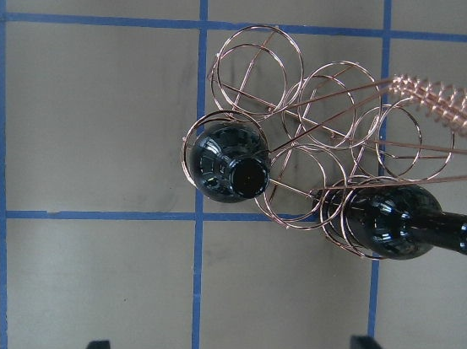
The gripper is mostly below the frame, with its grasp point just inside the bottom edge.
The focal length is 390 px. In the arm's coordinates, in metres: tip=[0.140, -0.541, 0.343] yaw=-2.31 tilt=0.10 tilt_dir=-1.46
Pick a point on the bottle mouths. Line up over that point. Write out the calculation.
Bottle mouths: pixel (234, 174)
Where the gripper would land: (192, 242)
Error right in the picture ≈ 0.017 m
Error up in the picture ≈ 0.075 m
Picture right, in the arm's axes = (cos(yaw), sin(yaw)) = (cos(-2.31), sin(-2.31)) = (-0.674, -0.739)
Picture up, in the arm's axes = (-sin(yaw), cos(yaw)) = (0.739, -0.674)
Move = error right × picture right + error up × picture up = 0.017 × (-0.674, -0.739) + 0.075 × (0.739, -0.674) = (0.044, -0.063) m
Target = tip + move = (0.140, -0.541) + (0.044, -0.063) = (0.184, -0.604) m
Distance to move = √(0.044² + (-0.063)²) = 0.077 m
Lined up before the move (within 0.02 m)? 0.077 ≥ 0.02, so no
